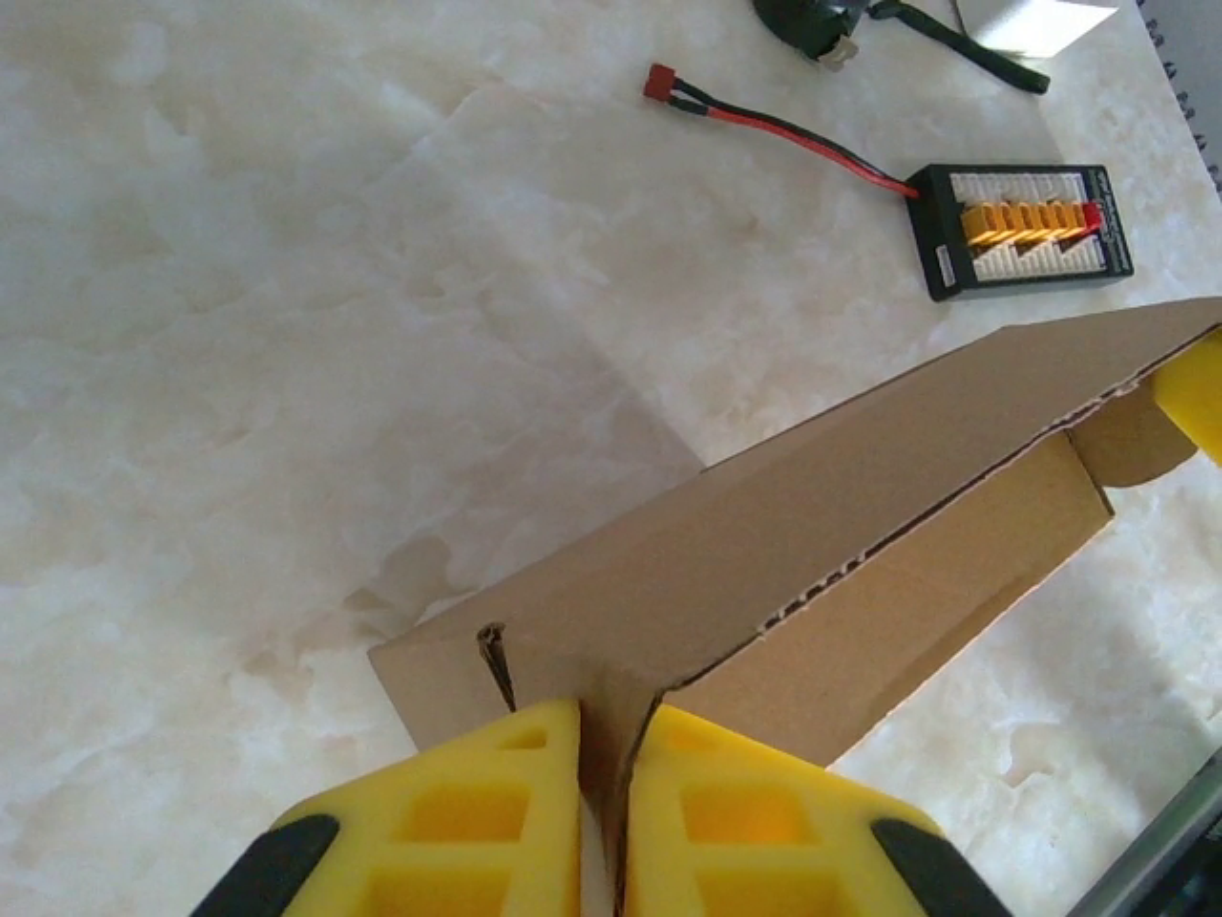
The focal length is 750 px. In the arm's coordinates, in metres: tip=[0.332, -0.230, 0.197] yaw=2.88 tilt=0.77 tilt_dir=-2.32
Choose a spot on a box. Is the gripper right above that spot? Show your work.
Box: at (783, 597)
Going straight down, the gripper lands at: (394, 668)
Offset right in the image: about 0.016 m
Offset up in the image: about 0.017 m
Image right, in the arm's axes = (cos(yaw), sin(yaw)) = (cos(2.88), sin(2.88)) = (-0.966, 0.259)
Image up, in the arm's axes = (-sin(yaw), cos(yaw)) = (-0.259, -0.966)
Move = offset right * image right + offset up * image up = 0.016 * (-0.966, 0.259) + 0.017 * (-0.259, -0.966) = (-0.020, -0.012) m
Goal = tip + move = (0.332, -0.230) + (-0.020, -0.012) = (0.312, -0.242) m
Distance to move = sqrt((-0.020)^2 + (-0.012)^2) = 0.023 m
Lined up (within 0.02 m)? 0.023 >= 0.02, so no
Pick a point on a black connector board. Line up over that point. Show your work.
Black connector board: at (995, 228)
Going straight down, the gripper lands at: (394, 668)
Offset right in the image: about 0.276 m
Offset up in the image: about 0.209 m
Image right, in the arm's axes = (cos(yaw), sin(yaw)) = (cos(2.88), sin(2.88)) = (-0.966, 0.259)
Image up, in the arm's axes = (-sin(yaw), cos(yaw)) = (-0.259, -0.966)
Move = offset right * image right + offset up * image up = 0.276 * (-0.966, 0.259) + 0.209 * (-0.259, -0.966) = (-0.321, -0.130) m
Goal = tip + move = (0.332, -0.230) + (-0.321, -0.130) = (0.011, -0.360) m
Distance to move = sqrt((-0.321)^2 + (-0.130)^2) = 0.346 m
Already lined up (within 0.02 m)? 0.346 >= 0.02, so no
